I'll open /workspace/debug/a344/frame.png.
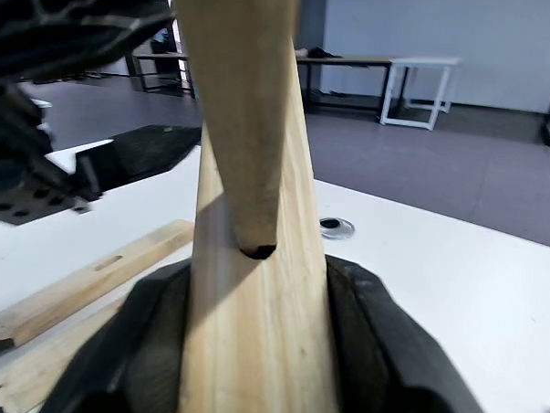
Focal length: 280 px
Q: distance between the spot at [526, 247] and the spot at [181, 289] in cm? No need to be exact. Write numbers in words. Forty centimetres
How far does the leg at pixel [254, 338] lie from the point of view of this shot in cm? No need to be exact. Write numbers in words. Seven centimetres
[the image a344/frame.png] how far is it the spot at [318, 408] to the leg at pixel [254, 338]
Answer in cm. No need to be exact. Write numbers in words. Two centimetres
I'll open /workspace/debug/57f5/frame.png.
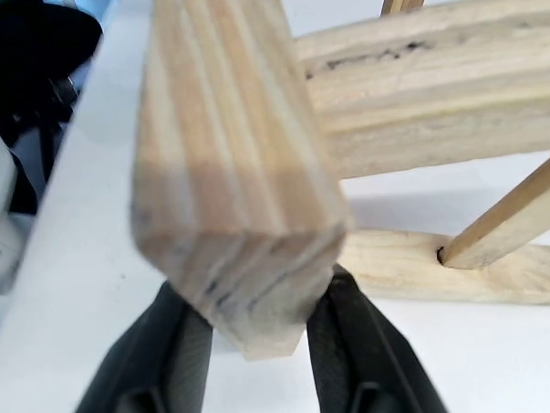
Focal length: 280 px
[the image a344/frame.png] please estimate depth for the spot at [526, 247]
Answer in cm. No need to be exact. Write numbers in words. Thirty-two centimetres
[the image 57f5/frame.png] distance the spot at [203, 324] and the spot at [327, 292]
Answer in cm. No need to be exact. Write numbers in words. Three centimetres
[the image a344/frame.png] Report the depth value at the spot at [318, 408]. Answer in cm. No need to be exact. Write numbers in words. Six centimetres
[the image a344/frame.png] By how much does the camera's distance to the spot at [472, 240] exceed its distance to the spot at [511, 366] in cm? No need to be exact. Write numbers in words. Twelve centimetres
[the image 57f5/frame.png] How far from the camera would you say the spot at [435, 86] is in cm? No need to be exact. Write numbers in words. Seven centimetres
